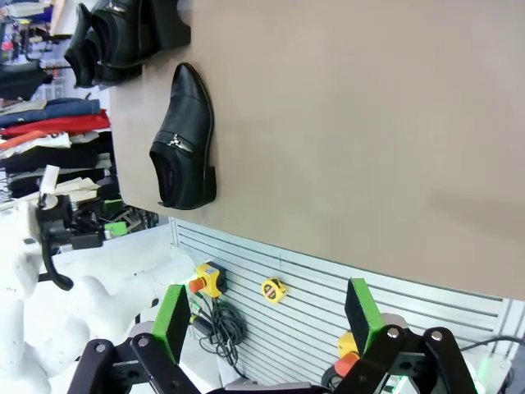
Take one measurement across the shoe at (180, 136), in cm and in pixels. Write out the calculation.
Physical size ≈ 10.5 cm
Endpoints: (154, 137), (212, 135)
Size in pixels = √((212 − 154)² + (137 − 135)²) = 58 px
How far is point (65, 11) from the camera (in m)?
2.111
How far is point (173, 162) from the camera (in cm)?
48.8
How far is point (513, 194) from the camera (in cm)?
22.1
